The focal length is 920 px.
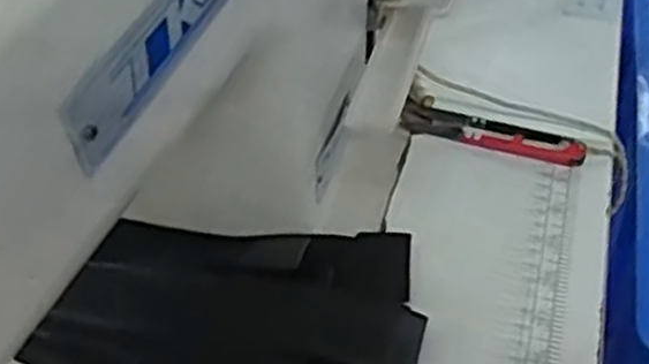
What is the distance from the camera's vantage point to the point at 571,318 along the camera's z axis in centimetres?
41.6

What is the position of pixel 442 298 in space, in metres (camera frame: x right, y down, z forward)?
(0.054, 0.054, 0.420)

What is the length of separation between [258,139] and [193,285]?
7.1cm

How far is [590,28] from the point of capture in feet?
2.015

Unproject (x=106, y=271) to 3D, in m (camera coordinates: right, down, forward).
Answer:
(-0.095, 0.039, 0.415)

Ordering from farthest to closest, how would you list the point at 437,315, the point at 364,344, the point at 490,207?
the point at 490,207
the point at 437,315
the point at 364,344

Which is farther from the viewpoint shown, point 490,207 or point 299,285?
point 490,207

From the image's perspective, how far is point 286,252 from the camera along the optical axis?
41.0 cm

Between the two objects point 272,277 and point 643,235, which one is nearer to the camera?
point 272,277

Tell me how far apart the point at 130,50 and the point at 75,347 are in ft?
0.644

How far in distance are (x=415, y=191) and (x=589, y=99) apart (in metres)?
0.212

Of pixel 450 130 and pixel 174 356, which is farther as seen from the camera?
pixel 450 130

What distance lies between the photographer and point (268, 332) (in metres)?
0.376

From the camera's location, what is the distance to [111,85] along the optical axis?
0.236m

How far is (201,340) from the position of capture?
38.5cm

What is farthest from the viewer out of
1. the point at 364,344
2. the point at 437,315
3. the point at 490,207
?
the point at 490,207

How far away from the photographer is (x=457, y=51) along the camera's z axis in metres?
0.628

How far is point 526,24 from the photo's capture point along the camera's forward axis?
24.26 inches

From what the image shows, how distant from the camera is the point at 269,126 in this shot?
415 millimetres

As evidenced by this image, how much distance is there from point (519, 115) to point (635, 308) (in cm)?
12.6

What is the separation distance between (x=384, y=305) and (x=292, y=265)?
44 millimetres

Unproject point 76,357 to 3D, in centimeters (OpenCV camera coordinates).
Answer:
(-10.3, 7.4, 39.7)

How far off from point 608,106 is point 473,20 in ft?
0.366
